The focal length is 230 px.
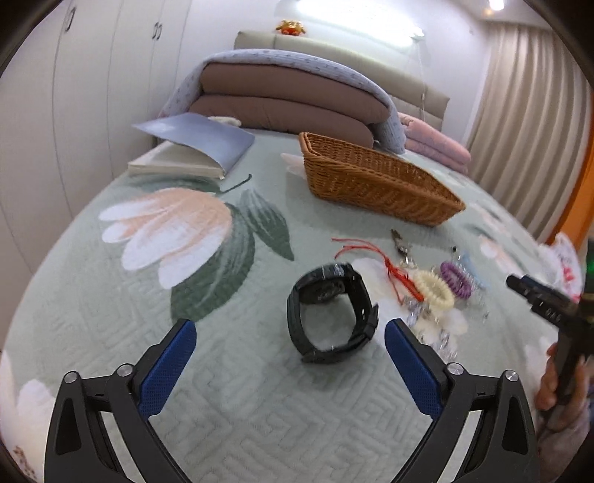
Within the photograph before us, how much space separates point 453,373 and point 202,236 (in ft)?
0.72

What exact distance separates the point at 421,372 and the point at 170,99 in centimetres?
83.9

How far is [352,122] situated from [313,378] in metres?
0.76

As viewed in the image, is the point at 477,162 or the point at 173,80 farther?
the point at 477,162

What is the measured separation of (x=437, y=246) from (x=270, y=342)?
28.8cm

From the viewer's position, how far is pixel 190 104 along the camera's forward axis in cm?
55.1

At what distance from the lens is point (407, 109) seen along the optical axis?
148.1 cm

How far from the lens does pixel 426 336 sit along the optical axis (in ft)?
0.56

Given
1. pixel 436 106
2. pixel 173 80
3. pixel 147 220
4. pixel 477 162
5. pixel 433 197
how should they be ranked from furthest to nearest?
pixel 477 162 → pixel 436 106 → pixel 173 80 → pixel 433 197 → pixel 147 220

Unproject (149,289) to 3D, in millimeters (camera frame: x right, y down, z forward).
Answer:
(-112, 27, 153)

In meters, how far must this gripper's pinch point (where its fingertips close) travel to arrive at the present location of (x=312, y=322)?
0.04

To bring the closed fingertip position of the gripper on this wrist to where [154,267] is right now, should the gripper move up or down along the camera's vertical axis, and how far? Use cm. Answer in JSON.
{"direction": "up", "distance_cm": 2.3}

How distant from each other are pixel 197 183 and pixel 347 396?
0.31 meters

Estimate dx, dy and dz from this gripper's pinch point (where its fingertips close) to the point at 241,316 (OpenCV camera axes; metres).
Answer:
(-0.036, 0.010, 0.027)

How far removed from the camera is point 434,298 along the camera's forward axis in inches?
7.33

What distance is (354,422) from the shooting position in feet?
0.37

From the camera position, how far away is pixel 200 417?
9.7cm

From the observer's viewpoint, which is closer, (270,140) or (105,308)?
(105,308)

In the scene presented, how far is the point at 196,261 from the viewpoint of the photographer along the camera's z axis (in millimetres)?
187

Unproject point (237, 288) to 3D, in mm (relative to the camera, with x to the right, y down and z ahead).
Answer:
(-44, 27, 177)

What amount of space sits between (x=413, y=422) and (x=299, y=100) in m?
0.77

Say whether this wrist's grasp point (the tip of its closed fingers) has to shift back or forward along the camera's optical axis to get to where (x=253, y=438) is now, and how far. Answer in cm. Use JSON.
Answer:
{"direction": "back", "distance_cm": 3.5}

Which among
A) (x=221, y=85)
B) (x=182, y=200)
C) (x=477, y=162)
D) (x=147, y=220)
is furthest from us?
(x=477, y=162)

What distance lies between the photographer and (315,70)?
1.762 ft

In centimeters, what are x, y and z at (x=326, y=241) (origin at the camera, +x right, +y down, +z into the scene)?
(3.6, -1.4, 24.5)

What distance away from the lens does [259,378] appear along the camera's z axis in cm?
12.6

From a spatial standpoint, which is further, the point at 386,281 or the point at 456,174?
the point at 456,174
